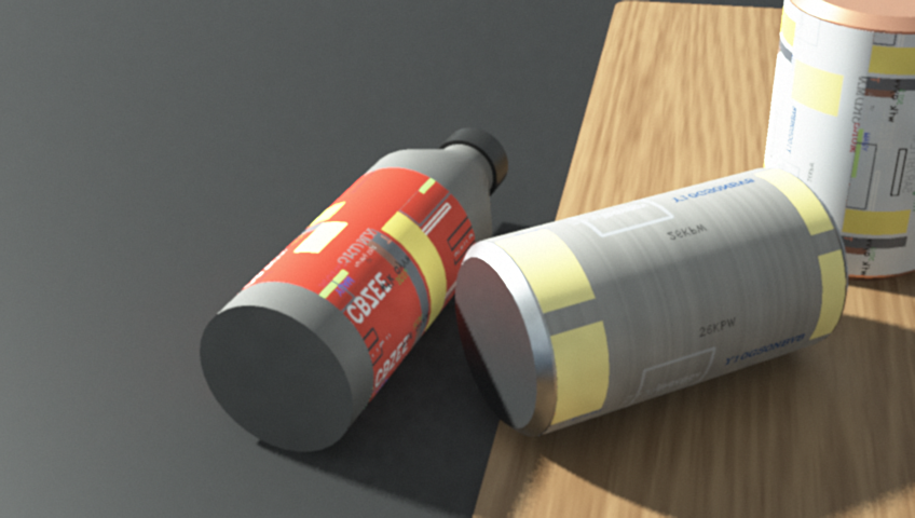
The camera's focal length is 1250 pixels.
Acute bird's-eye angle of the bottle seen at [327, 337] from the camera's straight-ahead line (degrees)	24 degrees
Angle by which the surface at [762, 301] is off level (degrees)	72 degrees
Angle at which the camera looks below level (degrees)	31 degrees
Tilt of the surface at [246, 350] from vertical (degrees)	0 degrees
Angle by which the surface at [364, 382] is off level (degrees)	88 degrees
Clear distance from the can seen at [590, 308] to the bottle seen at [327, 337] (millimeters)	11 millimetres
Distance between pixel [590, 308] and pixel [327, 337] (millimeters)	82 millimetres
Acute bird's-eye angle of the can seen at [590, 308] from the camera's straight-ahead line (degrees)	65 degrees
